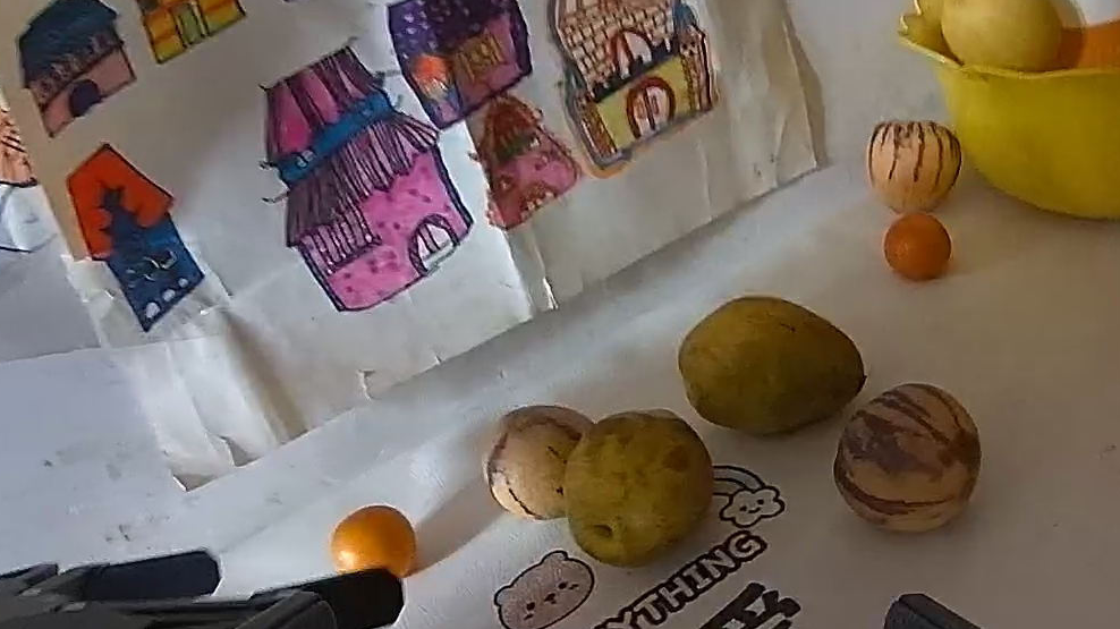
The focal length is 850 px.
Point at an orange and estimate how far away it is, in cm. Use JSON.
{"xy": [375, 535], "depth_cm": 32.9}
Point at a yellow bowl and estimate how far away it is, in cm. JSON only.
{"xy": [1087, 141], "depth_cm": 33.1}
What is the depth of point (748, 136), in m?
0.430
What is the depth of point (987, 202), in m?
0.423
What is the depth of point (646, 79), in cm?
39.0
